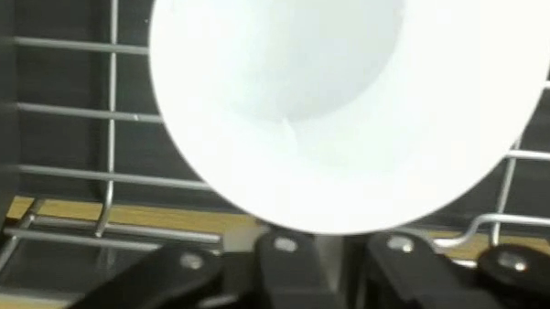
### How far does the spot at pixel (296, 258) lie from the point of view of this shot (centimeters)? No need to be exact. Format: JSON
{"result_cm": 12}

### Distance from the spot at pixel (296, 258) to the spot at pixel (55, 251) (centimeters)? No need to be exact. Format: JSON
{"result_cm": 18}

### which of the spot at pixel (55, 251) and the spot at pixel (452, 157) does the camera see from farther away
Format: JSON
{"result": "spot at pixel (55, 251)"}

